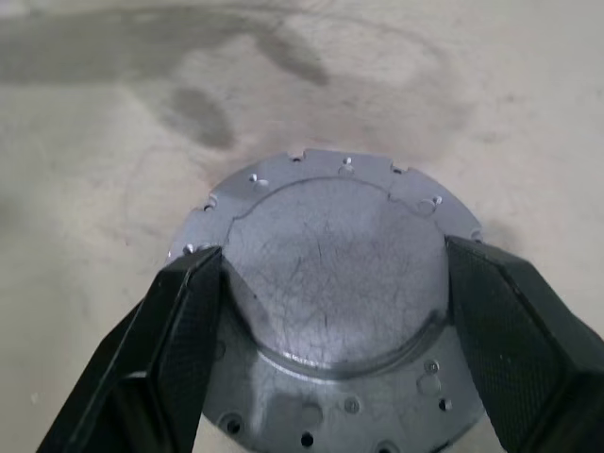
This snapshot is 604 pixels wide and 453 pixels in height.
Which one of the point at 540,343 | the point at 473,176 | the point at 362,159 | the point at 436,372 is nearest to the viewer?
the point at 540,343

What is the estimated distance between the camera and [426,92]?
0.588 ft

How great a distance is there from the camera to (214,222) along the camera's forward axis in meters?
0.105

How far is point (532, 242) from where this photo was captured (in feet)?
0.443

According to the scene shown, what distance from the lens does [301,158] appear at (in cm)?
11.4

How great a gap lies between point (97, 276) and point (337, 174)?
0.298 ft

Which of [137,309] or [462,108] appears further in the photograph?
[462,108]

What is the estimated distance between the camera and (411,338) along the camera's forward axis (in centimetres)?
8.8

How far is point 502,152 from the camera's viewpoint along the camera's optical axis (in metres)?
0.159

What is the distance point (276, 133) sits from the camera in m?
0.165

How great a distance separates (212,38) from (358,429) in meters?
0.193

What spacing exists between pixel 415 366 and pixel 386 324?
1.1 centimetres

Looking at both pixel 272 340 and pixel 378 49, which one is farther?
pixel 378 49

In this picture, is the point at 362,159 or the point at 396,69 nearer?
the point at 362,159

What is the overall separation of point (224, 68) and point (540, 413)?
0.184 m

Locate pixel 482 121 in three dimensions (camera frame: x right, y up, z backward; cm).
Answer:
(8.5, 4.8, -16.9)

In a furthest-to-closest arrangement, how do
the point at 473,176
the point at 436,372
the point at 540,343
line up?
the point at 473,176, the point at 436,372, the point at 540,343

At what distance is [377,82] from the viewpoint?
7.20 inches

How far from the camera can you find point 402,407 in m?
0.081

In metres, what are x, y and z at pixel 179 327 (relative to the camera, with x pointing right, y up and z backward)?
(-0.021, -0.018, -0.067)

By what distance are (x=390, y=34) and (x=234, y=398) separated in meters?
0.191

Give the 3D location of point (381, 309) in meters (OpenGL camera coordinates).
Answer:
(0.021, -0.020, -0.091)

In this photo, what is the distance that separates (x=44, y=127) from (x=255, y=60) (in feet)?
0.339
